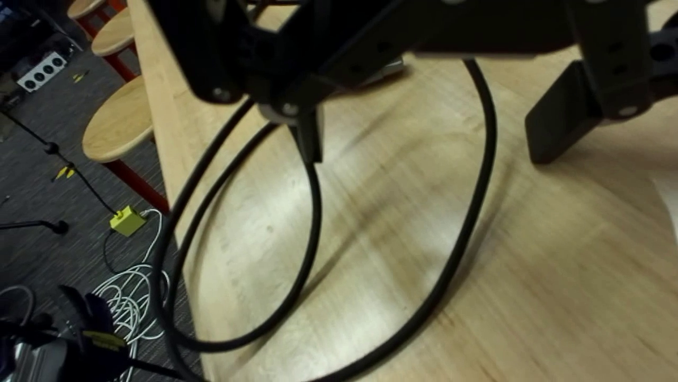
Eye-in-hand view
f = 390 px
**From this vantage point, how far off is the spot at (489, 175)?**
Roughly 162 millimeters.

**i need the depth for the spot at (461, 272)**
Maybe 154 millimeters.

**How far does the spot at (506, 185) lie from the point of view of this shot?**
Around 166 millimeters.

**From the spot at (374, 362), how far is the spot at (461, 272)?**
My estimate is 49 millimeters.

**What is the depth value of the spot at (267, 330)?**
I'd say 173 millimeters.

